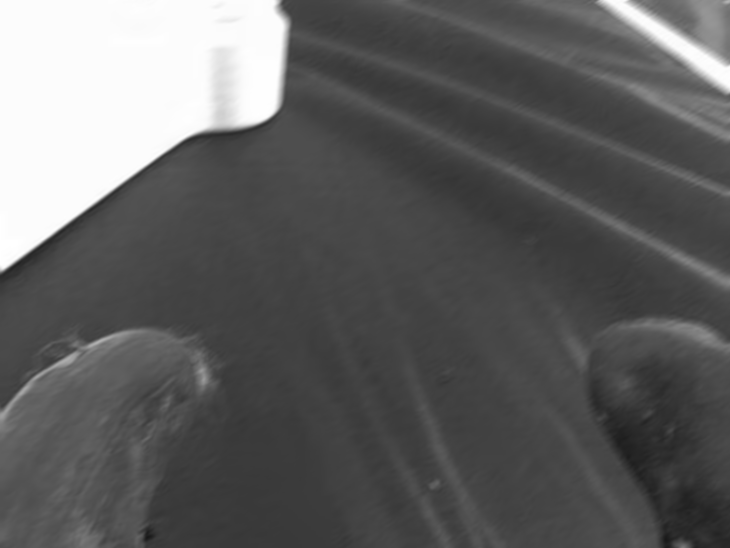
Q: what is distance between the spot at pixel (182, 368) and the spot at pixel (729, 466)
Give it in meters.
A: 0.063 m
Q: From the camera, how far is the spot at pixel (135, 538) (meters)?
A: 0.074 m
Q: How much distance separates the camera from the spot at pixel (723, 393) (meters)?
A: 0.076 m
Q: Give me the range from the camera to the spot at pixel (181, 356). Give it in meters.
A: 0.090 m
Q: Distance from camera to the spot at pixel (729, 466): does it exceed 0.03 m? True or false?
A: true
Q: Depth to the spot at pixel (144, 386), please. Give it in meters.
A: 0.080 m
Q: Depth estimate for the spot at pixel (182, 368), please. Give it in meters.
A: 0.089 m
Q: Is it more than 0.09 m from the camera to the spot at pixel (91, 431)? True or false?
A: false
